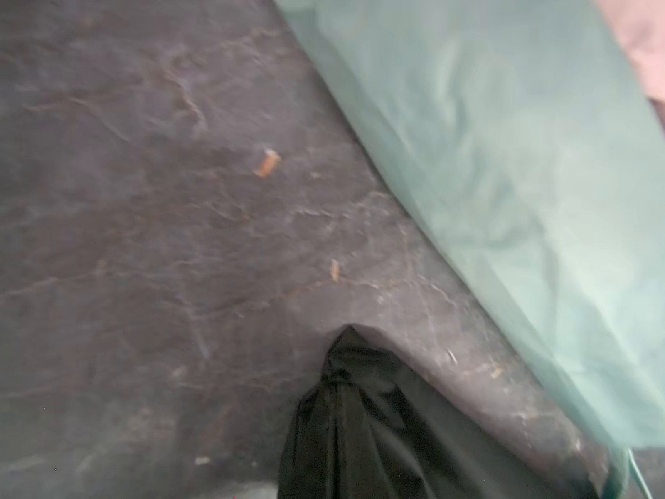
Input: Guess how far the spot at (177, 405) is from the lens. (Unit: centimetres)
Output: It's roughly 8.6cm from the lens.
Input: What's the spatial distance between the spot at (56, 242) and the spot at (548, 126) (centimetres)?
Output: Straight line: 12.4cm.
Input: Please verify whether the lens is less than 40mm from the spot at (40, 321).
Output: no
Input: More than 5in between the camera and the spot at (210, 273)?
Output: no
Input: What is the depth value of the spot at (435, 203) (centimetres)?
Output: Maybe 7.8cm.
